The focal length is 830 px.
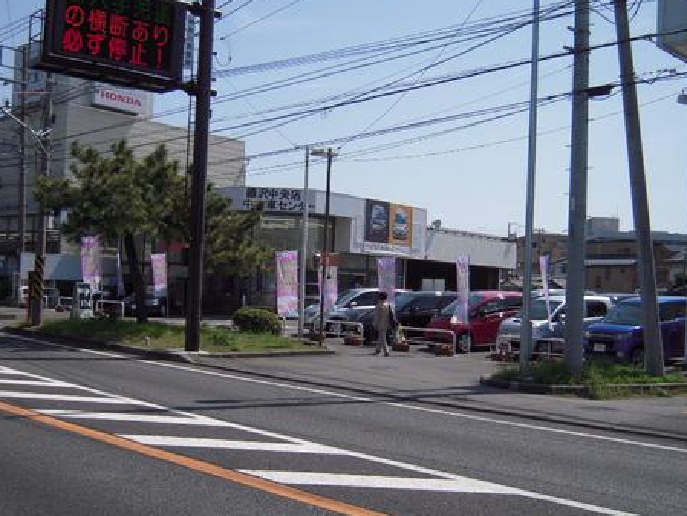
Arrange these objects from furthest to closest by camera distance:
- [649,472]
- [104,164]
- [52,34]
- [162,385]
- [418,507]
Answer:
[104,164], [52,34], [162,385], [649,472], [418,507]

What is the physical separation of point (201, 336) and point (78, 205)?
5.23m

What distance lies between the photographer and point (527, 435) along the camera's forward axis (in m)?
10.5

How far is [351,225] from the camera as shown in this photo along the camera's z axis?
44.0 metres

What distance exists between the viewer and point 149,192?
24.4 metres

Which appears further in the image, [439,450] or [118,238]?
[118,238]

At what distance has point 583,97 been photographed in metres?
16.9

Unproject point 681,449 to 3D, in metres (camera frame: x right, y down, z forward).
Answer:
(4.14, 2.34, 10.05)

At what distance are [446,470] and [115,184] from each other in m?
17.3

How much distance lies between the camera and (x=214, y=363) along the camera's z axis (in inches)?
761

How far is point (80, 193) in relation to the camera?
23332 millimetres

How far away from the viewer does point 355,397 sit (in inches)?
552

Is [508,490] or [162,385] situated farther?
[162,385]

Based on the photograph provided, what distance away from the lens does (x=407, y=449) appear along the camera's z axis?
9033 millimetres

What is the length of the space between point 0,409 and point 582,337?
36.5 ft

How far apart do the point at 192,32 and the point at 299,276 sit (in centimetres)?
941

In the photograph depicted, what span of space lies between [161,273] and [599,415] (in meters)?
19.2

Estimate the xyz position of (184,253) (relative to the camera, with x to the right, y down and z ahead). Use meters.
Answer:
(-8.73, -0.24, 45.27)

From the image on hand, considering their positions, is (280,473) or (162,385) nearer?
(280,473)

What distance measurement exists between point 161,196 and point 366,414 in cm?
1444

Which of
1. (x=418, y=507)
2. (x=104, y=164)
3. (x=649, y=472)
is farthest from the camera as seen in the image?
(x=104, y=164)

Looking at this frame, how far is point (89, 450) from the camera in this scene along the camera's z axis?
26.4 ft

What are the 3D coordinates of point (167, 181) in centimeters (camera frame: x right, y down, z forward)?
(-522, -226, 2459)
